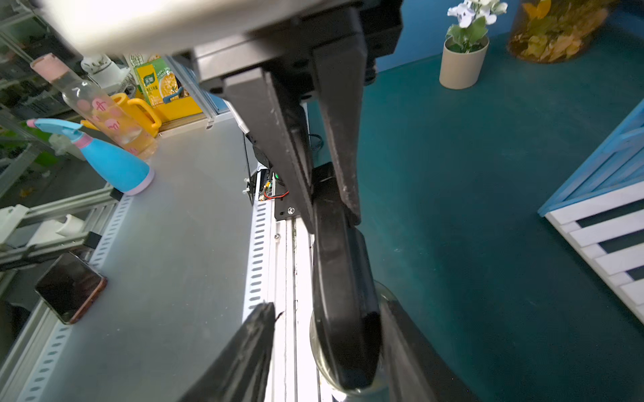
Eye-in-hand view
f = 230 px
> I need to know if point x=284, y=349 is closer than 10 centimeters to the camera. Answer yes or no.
no
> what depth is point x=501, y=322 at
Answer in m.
~0.273 meters
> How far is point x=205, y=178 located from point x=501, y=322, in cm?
~60.7 centimeters
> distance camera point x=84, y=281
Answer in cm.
~45.4 centimeters
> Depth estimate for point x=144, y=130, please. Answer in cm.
~65.6 centimeters
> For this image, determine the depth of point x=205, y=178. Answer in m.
~0.558 meters
